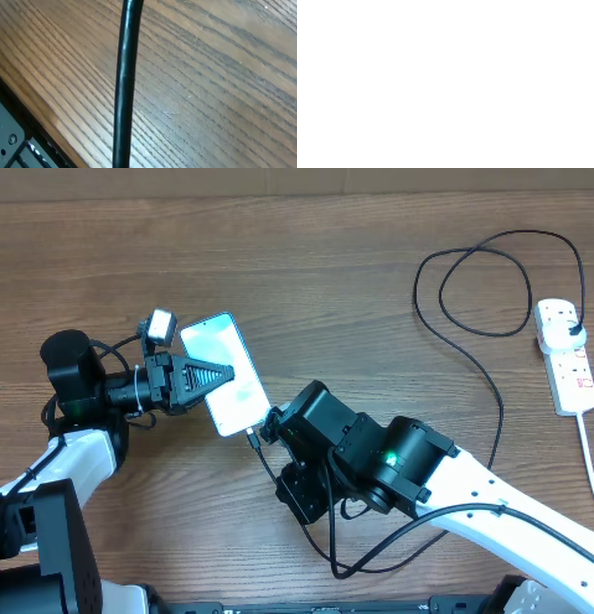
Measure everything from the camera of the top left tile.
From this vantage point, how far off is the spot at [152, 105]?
10.4 in
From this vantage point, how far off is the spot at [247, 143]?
9.5 in
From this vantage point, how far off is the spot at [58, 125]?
11.9 in
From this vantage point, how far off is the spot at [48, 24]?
11.5 in
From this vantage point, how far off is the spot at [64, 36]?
11.3 in
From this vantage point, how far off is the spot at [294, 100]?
8.9 in
